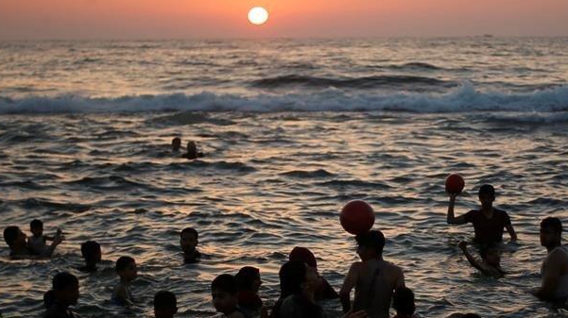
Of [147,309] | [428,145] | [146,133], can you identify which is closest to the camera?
[147,309]

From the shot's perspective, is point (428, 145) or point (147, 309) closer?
point (147, 309)

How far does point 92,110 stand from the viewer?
45173 mm

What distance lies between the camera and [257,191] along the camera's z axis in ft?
72.9

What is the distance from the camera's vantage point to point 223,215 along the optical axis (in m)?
19.4

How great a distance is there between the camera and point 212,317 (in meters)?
12.5

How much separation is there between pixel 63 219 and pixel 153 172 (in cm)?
569

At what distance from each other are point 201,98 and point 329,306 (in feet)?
118

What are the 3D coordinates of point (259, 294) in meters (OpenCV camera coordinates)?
(-0.33, 1.85, 13.22)

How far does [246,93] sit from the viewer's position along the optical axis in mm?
52783

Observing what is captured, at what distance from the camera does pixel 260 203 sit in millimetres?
20628

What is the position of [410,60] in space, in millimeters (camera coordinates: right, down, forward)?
(10330, -8036, 78605)

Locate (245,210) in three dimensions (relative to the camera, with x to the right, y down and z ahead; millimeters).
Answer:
(-778, 1055, 19790)

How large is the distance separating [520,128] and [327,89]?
20.3m

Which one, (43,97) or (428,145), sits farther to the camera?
(43,97)

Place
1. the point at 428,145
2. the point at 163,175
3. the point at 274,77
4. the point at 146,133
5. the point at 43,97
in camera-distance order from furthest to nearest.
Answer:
the point at 274,77 → the point at 43,97 → the point at 146,133 → the point at 428,145 → the point at 163,175

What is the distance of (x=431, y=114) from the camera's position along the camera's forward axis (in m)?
40.2

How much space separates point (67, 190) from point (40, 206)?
187cm

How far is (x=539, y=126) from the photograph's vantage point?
33.9 metres

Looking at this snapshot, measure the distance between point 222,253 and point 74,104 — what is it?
1258 inches

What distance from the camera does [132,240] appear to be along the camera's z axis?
17452 mm

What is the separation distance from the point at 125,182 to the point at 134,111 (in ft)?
71.2
